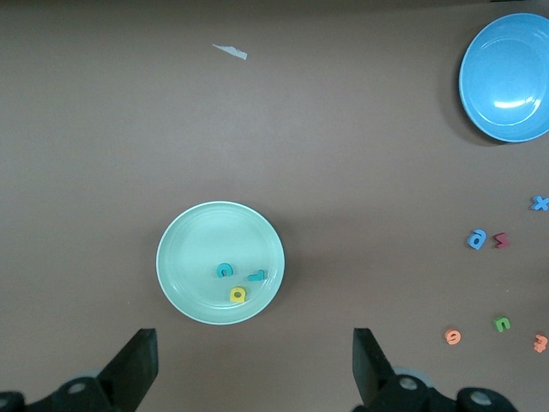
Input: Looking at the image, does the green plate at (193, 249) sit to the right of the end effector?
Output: No
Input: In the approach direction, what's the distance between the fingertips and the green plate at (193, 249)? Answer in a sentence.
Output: Along the tool axis, the green plate at (193, 249) sits beyond the tool tip by 367 mm.
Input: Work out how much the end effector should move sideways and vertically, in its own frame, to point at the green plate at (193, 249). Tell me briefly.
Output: Move the gripper 125 mm left and 33 mm down.
